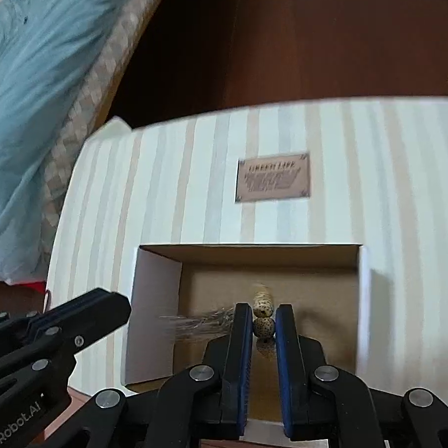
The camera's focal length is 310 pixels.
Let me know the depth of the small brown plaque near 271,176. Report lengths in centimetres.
29.8 cm
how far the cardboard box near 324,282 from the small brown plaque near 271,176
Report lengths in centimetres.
11.6 cm
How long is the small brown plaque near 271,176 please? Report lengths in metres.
0.074 m
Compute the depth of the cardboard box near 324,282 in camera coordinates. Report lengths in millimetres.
252 mm
